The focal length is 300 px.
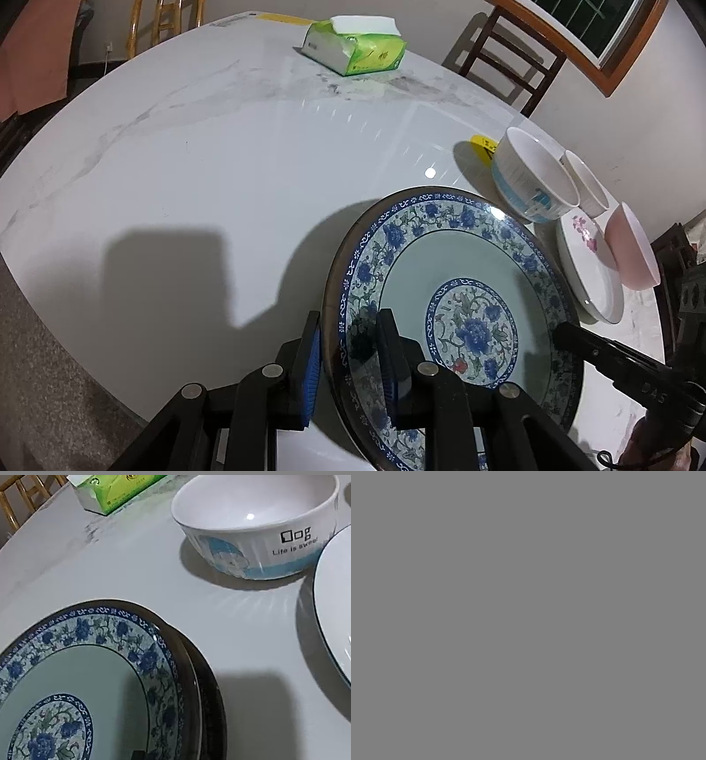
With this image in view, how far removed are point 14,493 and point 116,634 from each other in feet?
5.498

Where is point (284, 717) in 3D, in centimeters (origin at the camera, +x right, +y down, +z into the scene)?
(5.6, 4.9, 14.0)

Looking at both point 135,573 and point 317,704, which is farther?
point 135,573

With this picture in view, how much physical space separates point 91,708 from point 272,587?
0.467ft

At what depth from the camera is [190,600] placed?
22.3 centimetres

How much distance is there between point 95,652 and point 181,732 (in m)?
0.094

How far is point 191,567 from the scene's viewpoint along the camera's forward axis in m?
0.249

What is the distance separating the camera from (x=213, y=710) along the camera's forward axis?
0.128 metres

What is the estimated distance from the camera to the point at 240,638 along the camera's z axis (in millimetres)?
183

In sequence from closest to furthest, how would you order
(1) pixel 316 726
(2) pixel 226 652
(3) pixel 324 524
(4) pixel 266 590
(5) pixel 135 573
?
(1) pixel 316 726 < (3) pixel 324 524 < (2) pixel 226 652 < (4) pixel 266 590 < (5) pixel 135 573

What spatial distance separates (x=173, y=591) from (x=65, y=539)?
0.882ft

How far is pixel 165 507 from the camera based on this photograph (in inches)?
13.86

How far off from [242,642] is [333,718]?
72mm

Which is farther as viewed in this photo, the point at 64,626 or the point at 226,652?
the point at 64,626

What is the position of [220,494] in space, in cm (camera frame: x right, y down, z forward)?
(3.6, -10.1, 22.8)

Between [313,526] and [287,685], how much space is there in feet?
0.292

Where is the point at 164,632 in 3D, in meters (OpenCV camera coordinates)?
(-0.005, 0.008, 0.152)

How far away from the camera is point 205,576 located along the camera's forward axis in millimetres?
235

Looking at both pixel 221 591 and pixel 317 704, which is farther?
pixel 221 591

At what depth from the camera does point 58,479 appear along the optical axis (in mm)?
1255

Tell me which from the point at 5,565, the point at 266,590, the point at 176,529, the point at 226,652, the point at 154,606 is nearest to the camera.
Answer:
the point at 226,652

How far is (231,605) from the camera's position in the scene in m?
0.204

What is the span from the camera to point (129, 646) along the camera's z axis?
17.0 cm
